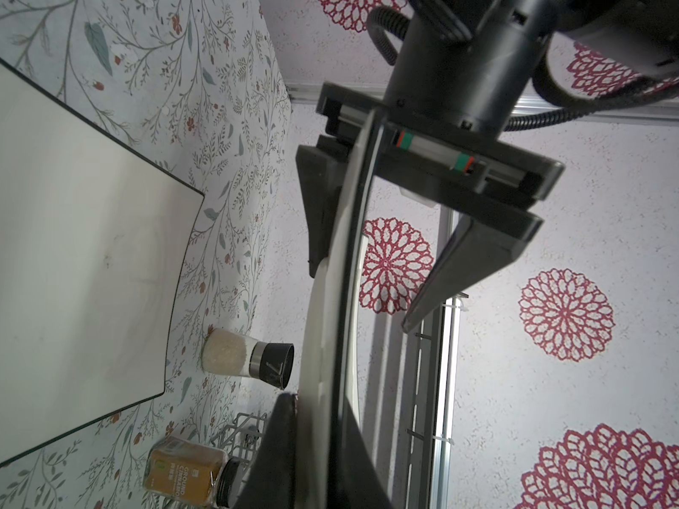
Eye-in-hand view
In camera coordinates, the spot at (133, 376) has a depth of 10.4 inches.
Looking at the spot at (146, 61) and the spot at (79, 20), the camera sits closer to the spot at (79, 20).
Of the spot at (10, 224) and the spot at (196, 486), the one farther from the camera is the spot at (196, 486).
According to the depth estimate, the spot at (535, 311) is 24.7 inches from the camera.
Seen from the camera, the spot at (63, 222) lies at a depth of 7.4 inches.
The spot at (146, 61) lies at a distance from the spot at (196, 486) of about 16.5 inches.
